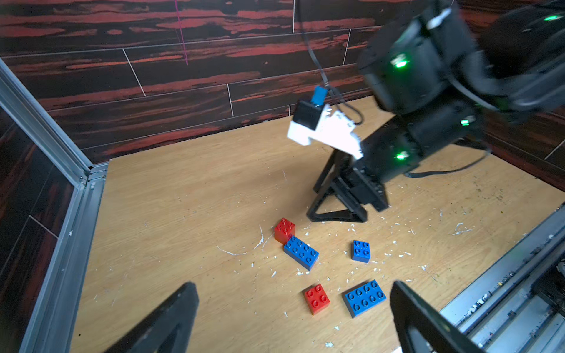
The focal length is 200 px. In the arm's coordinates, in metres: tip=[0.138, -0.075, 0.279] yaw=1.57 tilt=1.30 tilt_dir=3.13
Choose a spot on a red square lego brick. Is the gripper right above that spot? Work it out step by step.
Red square lego brick: at (316, 298)
Going straight down, the gripper lands: below the image
Offset right in the image ≈ 0.053 m
Offset up in the image ≈ 0.081 m
Image right, in the arm's axes = (cos(yaw), sin(yaw)) = (cos(1.57), sin(1.57)) = (0.001, 1.000)
Image up, in the arm's axes = (-sin(yaw), cos(yaw)) = (-1.000, 0.001)
Move = offset right * image right + offset up * image up = 0.053 * (0.001, 1.000) + 0.081 * (-1.000, 0.001) = (-0.081, 0.053) m
Target = tip + move = (0.138, -0.075) + (-0.081, 0.053) = (0.057, -0.022) m
Distance to move = sqrt((-0.081)^2 + 0.053^2) = 0.097 m
Lined up (within 0.02 m)? 0.097 >= 0.02, so no
